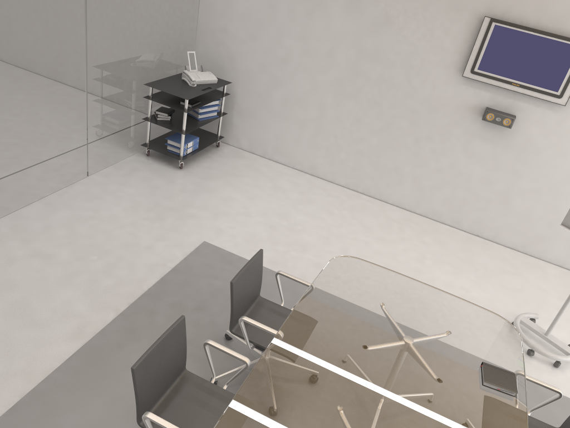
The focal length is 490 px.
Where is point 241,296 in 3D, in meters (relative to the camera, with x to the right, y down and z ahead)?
(-0.27, 0.52, 3.08)

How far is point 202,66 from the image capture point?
622 cm

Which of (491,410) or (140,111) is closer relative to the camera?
(491,410)

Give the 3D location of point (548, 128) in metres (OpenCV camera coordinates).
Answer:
(2.65, -0.86, 4.98)

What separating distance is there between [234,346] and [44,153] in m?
2.53

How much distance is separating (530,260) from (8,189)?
530cm

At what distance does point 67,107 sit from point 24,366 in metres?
2.44

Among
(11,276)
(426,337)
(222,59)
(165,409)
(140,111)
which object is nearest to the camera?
(165,409)

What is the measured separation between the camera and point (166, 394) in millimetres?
2604

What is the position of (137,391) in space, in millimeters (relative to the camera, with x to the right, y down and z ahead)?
(-692, 833, 2321)

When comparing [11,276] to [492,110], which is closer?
[11,276]

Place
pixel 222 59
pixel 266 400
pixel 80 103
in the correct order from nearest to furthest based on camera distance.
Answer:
pixel 266 400 → pixel 80 103 → pixel 222 59

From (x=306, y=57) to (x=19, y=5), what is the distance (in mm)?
2977

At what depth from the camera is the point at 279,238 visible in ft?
16.0

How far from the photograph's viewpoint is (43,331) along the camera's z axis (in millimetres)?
3337

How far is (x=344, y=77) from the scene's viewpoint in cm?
558

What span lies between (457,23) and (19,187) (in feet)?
14.5

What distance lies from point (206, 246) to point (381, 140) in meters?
2.47

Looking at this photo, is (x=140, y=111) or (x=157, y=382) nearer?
(x=157, y=382)

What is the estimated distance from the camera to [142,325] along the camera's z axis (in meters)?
3.55

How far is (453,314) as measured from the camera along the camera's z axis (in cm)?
319

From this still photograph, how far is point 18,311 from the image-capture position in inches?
136

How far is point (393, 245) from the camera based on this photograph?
5.18 metres
